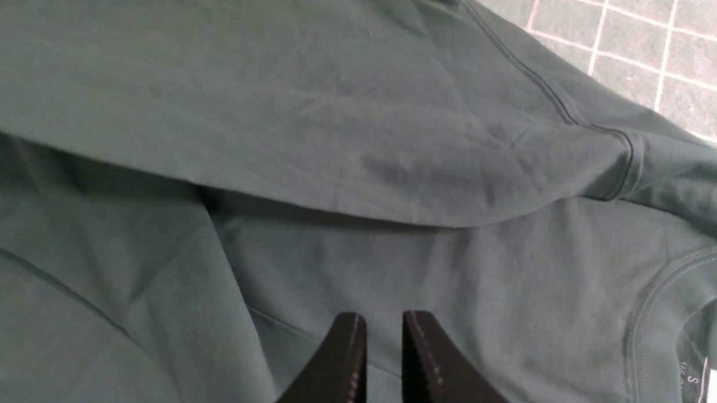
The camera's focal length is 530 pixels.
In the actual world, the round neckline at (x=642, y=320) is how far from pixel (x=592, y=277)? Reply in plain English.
~36 millimeters
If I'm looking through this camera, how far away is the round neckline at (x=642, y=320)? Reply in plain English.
309 millimeters or so.
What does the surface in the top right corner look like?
Speckled grey with pale grid lines
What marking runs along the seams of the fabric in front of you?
Lines of stitching
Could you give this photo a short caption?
Gripper above a crumpled garment
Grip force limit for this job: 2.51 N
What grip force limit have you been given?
2.51 N
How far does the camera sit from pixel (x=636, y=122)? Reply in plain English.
I'd estimate 342 millimeters.
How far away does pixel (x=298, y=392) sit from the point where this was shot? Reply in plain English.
Around 81 millimeters.
